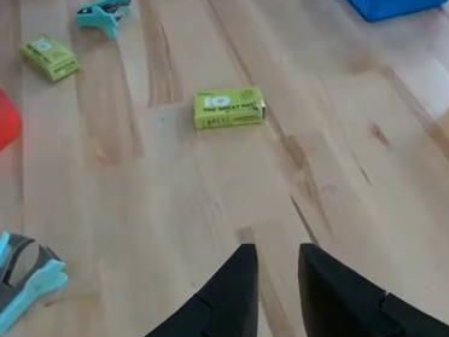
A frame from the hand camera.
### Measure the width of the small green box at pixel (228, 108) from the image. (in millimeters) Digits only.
29

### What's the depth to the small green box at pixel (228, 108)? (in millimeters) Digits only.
295

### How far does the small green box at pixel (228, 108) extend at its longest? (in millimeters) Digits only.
52

